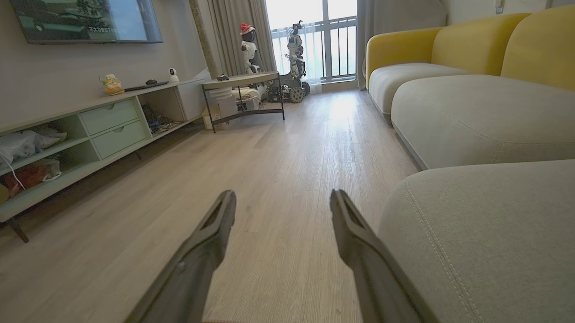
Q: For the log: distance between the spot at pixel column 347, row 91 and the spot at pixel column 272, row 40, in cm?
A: 135.5 cm.
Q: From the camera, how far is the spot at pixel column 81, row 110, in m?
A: 1.264 m.
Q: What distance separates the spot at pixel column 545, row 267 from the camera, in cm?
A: 24.5 cm.
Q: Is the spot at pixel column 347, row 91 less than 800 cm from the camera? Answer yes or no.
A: Yes.
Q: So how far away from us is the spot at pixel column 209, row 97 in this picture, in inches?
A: 90.0 in.
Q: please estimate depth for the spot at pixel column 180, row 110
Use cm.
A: 213.0 cm.
